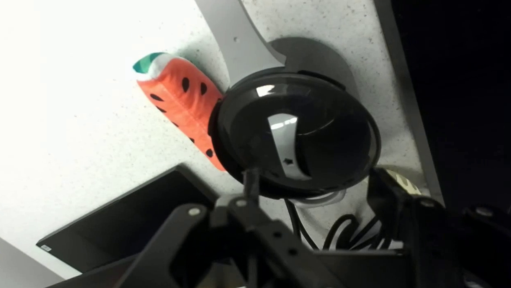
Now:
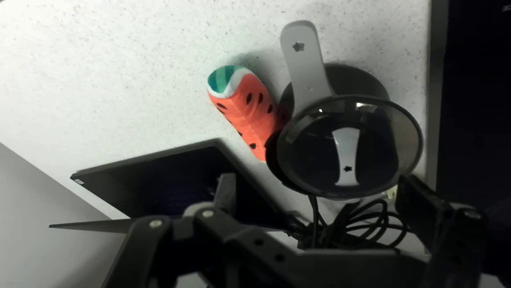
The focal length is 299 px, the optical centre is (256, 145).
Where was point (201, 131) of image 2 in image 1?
[161, 157]
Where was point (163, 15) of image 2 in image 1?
[94, 21]
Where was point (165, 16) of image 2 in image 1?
[96, 22]
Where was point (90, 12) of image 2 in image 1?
[23, 33]
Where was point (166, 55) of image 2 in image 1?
[106, 68]
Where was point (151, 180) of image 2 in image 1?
[120, 232]
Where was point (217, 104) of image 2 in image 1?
[151, 96]
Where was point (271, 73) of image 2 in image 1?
[216, 67]
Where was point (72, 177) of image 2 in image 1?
[38, 243]
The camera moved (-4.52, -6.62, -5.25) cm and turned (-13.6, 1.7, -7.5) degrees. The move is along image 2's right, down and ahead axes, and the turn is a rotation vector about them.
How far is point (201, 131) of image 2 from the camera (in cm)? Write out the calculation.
Match in image 1: (161, 157)
Lens distortion: small
With the camera's turn undone = (161, 157) rotated by (13.6, -1.7, 7.5) degrees = (153, 71)
Parallax in y = 71 − 131 = -60 px
Pixels from centre = 71 − 145 = -74 px
Depth = (focal length × move down − pixels from centre × move ahead) ÷ parallax = (299 × (-6.62) − (-74) × (-5.25)) ÷ (-60) = (-1979.38 − 388.5) ÷ (-60) = -2367.88 ÷ (-60) = 39.5 cm
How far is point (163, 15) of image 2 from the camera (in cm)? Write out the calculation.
Match in image 1: (94, 21)
Lens distortion: small
With the camera's turn undone = (94, 21) rotated by (13.6, -1.7, 7.5) degrees = (82, -102)
Parallax in y = -102 − 15 = -117 px
Pixels from centre = -102 − 145 = -247 px
Depth = (focal length × move down − pixels from centre × move ahead) ÷ parallax = (299 × (-6.62) − (-247) × (-5.25)) ÷ (-117) = (-1979.38 − 1296.75) ÷ (-117) = -3276.13 ÷ (-117) = 28.0 cm
